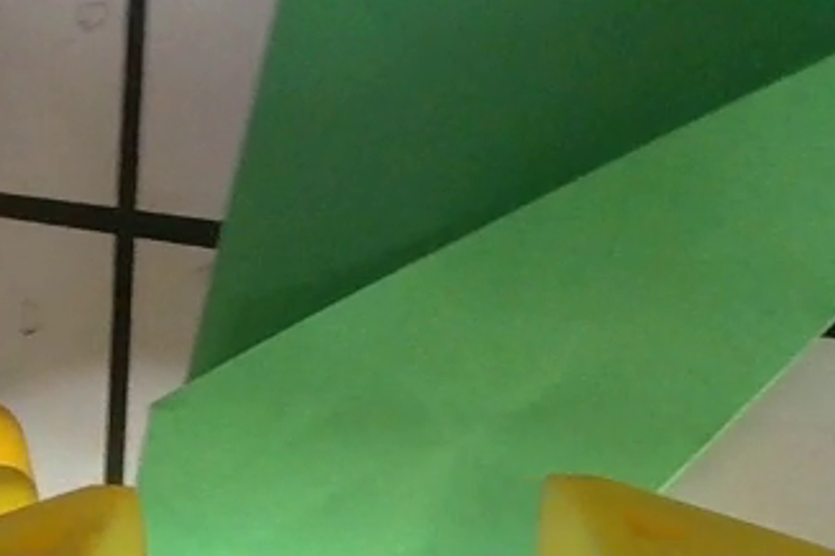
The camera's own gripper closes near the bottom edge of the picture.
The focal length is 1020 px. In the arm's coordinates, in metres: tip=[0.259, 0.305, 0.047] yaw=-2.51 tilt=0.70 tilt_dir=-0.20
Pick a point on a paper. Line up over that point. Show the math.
Paper: pixel (710, 147)
Spot straight below the gripper: (447, 470)
Error right in the picture ~ 0.030 m
Error up in the picture ~ 0.035 m
Picture right, in the arm's axes = (cos(yaw), sin(yaw)) = (cos(-2.51), sin(-2.51)) = (-0.807, -0.590)
Picture up, in the arm's axes = (-sin(yaw), cos(yaw)) = (0.590, -0.807)
Move = error right * picture right + error up * picture up = 0.030 * (-0.807, -0.590) + 0.035 * (0.590, -0.807) = (-0.004, -0.046) m
Goal = tip + move = (0.259, 0.305) + (-0.004, -0.046) = (0.255, 0.259) m
Distance to move = sqrt((-0.004)**2 + (-0.046)**2) = 0.046 m
Already lined up (within 0.02 m)? 0.046 >= 0.02, so no
